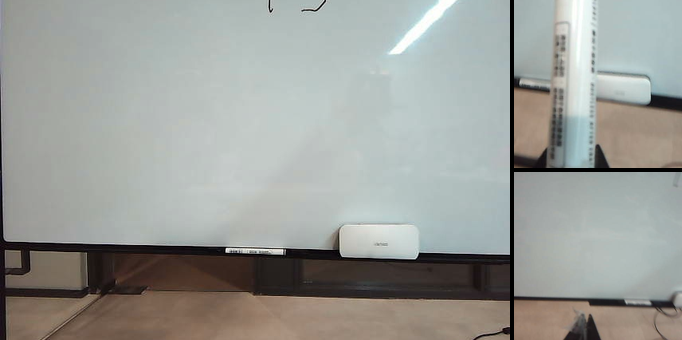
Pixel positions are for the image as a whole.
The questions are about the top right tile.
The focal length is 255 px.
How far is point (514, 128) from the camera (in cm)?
142.3
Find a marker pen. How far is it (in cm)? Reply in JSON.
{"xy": [576, 28], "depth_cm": 7.6}
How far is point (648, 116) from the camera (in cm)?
138.7
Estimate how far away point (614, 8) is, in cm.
47.6
